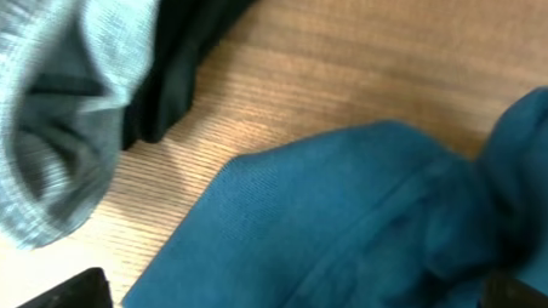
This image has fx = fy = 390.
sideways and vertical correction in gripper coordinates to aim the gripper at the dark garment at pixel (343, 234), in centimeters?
right 2.3 cm; down 4.8 cm

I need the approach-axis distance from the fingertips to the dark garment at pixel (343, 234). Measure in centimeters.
8.1 cm

